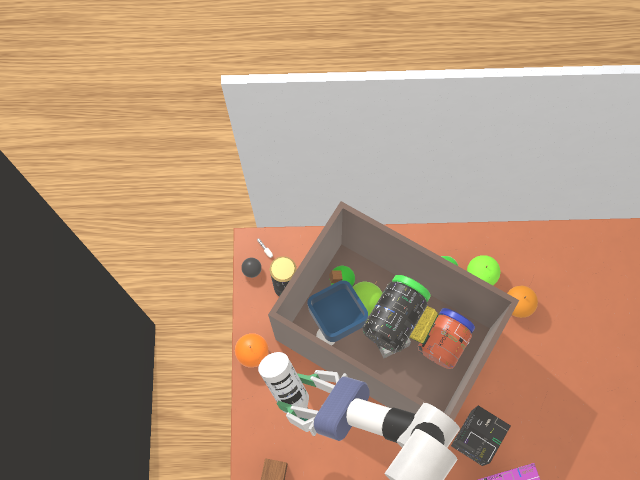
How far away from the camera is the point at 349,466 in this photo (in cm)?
162.6

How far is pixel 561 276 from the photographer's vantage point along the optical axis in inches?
68.78

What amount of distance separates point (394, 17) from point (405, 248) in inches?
67.24

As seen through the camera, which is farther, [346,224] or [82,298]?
[82,298]

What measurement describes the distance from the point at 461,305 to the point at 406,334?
0.737 ft

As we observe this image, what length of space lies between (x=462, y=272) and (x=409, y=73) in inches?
17.97

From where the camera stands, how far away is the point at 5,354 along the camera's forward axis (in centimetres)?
142.3

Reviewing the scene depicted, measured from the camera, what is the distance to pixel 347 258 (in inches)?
69.40

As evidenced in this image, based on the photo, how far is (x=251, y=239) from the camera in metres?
1.783

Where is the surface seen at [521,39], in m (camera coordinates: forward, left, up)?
(3.015, -0.738, 0.734)

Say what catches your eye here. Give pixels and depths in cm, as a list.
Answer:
- jar [396,313]: 149.5 cm

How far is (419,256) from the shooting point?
5.136 feet

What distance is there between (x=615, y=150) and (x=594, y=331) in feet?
1.887

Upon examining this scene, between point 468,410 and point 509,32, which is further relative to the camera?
point 509,32

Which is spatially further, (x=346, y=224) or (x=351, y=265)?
(x=351, y=265)

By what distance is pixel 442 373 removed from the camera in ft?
5.513

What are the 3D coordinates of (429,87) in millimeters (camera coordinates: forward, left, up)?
(1746, -232, 323)

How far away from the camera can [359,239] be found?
1.676 meters
